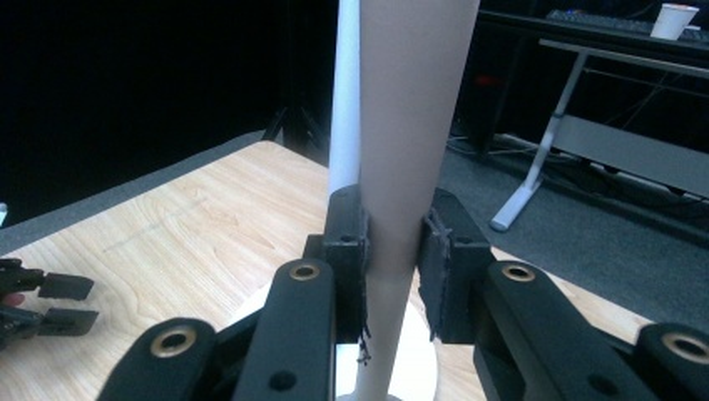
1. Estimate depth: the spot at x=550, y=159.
1.96 m
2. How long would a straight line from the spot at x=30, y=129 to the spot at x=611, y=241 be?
2.11 m
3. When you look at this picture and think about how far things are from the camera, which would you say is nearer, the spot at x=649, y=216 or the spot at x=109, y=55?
the spot at x=109, y=55
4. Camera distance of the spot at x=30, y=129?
1.13 m
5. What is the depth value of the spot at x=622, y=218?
1.58 m
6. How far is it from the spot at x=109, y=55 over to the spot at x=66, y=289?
1.14 m
